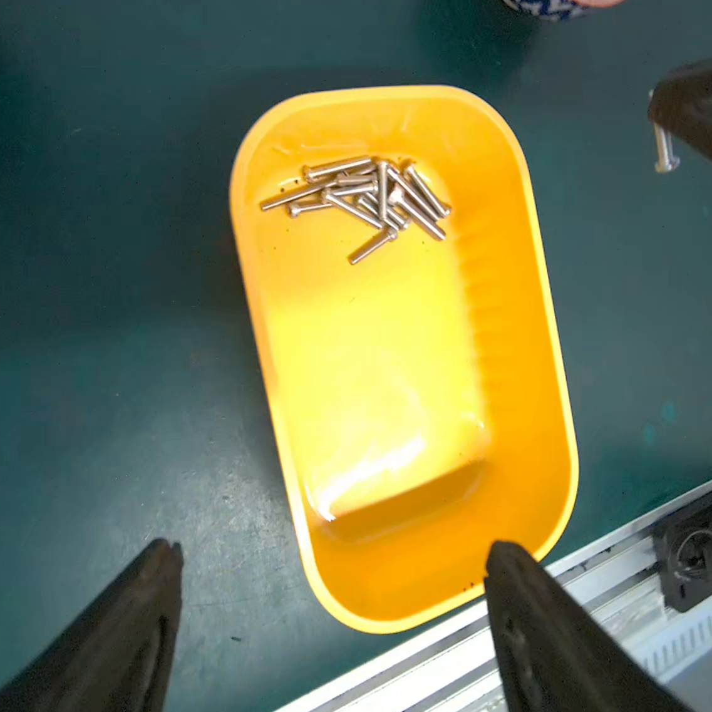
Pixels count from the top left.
<question>Determine the axial distance between the fingertips and the screw near column 389, row 235. Give it in mm.</question>
<answer>197 mm</answer>
<question>sideways move needed to align with the screw near column 389, row 235 (mm)?</question>
<answer>33 mm right</answer>
<question>If I wanted my jaws lined up with the shallow yellow plastic storage box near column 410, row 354, how far would I slide sideways (mm)?</question>
<answer>48 mm right</answer>
<question>How much does the wrist need to advance for the fingertips to be even with the shallow yellow plastic storage box (mm)?</question>
<answer>174 mm</answer>
<question>Is it an upward or downward move in the gripper's image to point at the screw near column 389, row 235?</question>
<answer>Up</answer>
